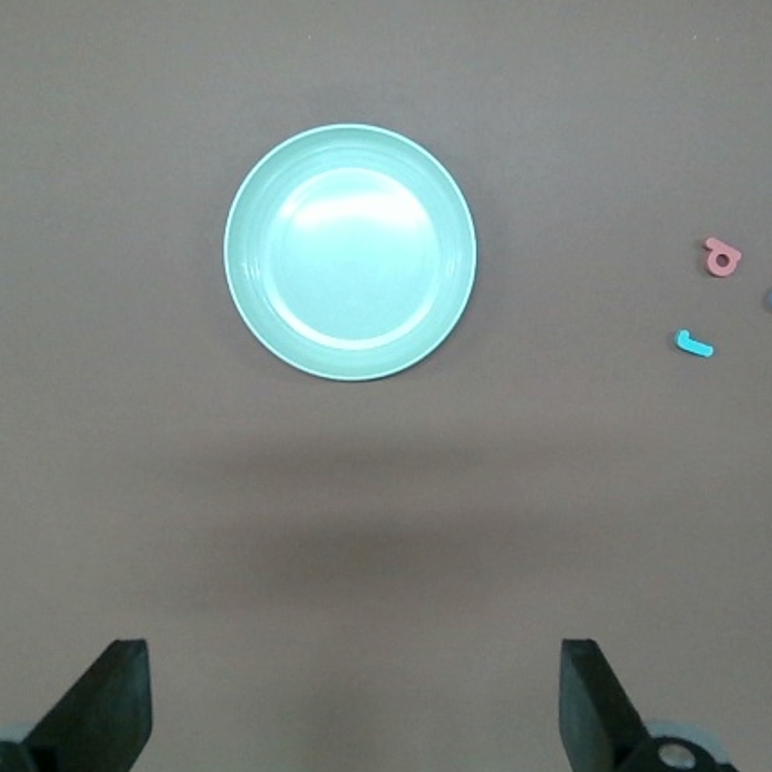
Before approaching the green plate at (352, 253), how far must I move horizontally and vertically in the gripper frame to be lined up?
Left 2.9 centimetres, then up 13.8 centimetres

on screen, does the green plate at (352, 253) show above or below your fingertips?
Above

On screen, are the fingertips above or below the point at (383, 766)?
Above

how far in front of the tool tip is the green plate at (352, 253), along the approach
41.4 centimetres

